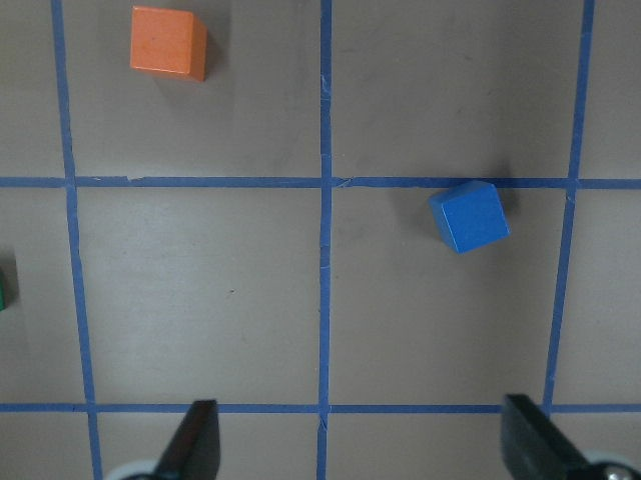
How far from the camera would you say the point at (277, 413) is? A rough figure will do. 49 cm.
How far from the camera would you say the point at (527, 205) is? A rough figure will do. 45 cm.
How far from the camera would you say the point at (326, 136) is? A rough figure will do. 44 cm.
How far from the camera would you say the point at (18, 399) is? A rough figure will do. 49 cm.
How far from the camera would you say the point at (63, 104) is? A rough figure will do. 43 cm.
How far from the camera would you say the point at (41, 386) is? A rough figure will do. 49 cm.
